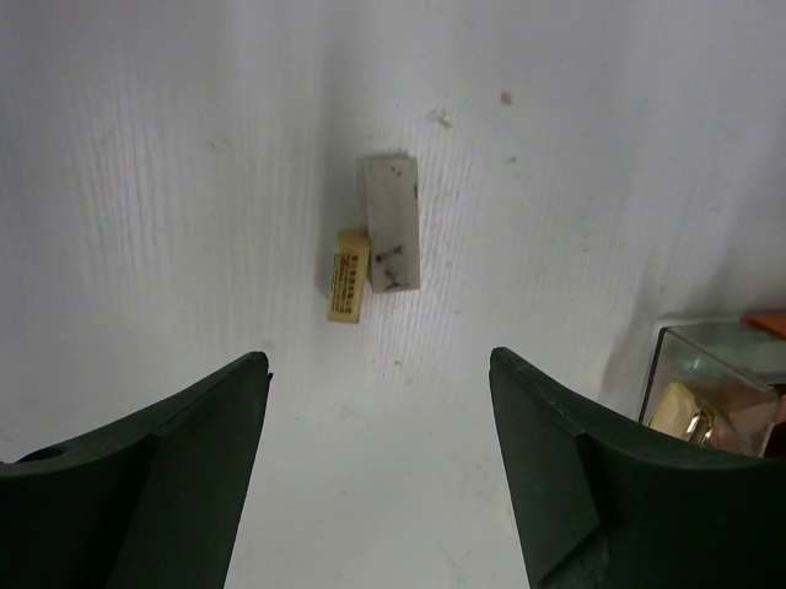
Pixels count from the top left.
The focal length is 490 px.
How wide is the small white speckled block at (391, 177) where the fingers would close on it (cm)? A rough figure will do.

2

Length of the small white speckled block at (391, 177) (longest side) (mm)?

54

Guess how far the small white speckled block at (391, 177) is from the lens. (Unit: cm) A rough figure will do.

19

